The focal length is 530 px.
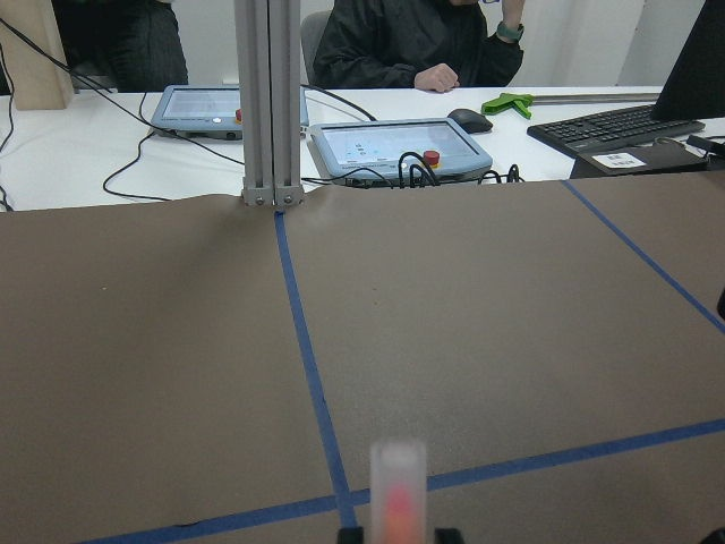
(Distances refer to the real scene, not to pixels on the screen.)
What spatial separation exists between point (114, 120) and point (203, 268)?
0.70m

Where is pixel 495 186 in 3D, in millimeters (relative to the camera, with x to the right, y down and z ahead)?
(178, -117, 702)

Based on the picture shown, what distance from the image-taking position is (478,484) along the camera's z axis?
1.169ft

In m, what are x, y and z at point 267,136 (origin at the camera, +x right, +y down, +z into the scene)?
(-0.102, -0.148, 0.566)

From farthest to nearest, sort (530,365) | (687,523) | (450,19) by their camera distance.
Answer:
(450,19), (530,365), (687,523)

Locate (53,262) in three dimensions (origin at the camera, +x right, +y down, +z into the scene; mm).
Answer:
(-302, -12, 514)

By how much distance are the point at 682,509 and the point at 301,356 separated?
0.961 feet

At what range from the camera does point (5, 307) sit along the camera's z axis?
460mm

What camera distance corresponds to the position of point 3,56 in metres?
0.99

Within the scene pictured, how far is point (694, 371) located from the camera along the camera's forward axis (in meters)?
0.46

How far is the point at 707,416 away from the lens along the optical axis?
0.41 meters

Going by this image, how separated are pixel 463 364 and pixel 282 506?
18.8 centimetres

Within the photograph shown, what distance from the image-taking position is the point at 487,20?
1.62m

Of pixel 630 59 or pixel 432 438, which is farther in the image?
pixel 630 59

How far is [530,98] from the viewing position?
1.28 m

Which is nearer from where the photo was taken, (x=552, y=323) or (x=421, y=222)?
(x=552, y=323)

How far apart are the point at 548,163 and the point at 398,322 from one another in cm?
69.3

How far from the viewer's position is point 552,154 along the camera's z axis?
41.89 inches

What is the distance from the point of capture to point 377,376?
42.5 centimetres

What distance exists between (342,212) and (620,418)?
1.184ft

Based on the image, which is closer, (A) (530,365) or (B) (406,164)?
(A) (530,365)

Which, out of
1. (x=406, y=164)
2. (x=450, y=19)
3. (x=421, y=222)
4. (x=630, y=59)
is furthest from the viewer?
(x=630, y=59)

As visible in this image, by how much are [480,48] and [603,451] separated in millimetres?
1370
